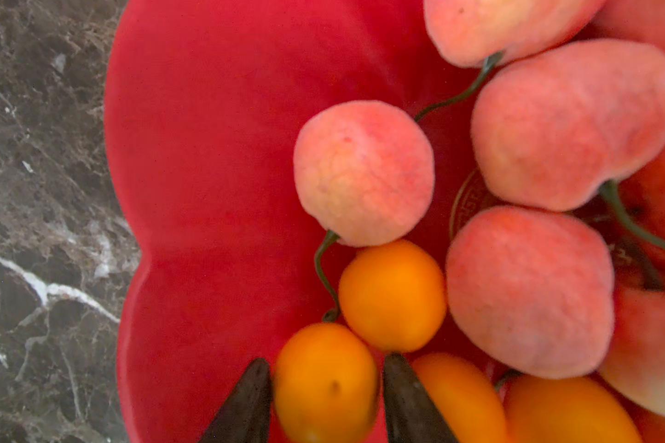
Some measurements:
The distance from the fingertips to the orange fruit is 1.5 cm.
